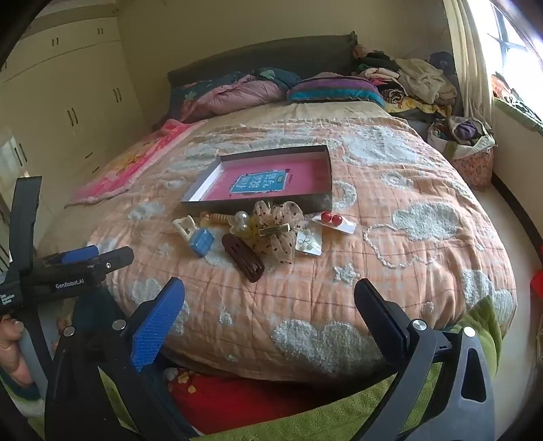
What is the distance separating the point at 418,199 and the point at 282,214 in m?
0.28

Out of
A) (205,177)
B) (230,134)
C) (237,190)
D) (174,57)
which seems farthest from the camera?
(174,57)

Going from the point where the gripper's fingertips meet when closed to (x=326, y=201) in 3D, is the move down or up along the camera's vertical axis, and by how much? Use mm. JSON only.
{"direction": "up", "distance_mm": 72}

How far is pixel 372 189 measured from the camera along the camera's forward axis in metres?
0.38

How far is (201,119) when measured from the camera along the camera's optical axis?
1.39m

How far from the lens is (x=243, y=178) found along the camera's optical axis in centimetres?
50.2

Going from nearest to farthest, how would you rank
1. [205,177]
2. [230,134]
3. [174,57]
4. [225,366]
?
[225,366] → [205,177] → [230,134] → [174,57]

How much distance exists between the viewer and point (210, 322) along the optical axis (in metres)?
0.26

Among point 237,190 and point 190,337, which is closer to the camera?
point 190,337

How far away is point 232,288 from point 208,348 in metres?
0.10

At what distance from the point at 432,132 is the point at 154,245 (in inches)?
69.26

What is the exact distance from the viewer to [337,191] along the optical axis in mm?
394

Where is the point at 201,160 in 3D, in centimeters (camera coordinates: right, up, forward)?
(-23.5, 21.3, 67.1)

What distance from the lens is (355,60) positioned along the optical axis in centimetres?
143.4

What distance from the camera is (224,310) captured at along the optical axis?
0.873 feet

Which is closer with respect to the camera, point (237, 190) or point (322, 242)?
point (322, 242)

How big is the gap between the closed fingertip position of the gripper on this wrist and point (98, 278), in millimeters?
138

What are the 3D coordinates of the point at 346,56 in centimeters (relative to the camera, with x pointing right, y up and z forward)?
(75.9, 164.4, 146.9)

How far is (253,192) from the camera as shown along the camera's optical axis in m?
0.44

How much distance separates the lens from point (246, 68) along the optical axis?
174.7 cm

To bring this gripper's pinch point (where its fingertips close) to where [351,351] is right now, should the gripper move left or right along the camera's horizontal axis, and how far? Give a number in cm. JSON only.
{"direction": "right", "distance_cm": 9.9}

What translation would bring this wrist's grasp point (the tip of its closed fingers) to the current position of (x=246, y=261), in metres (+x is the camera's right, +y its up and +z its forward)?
(-0.036, -0.022, 0.175)

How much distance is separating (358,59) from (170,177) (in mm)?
1944

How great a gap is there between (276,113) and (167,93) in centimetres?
209.6

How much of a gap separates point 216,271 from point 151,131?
10.363 feet

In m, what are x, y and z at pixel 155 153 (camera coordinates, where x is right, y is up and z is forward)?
(-0.571, 0.347, 0.892)

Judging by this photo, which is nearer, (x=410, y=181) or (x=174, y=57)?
(x=410, y=181)
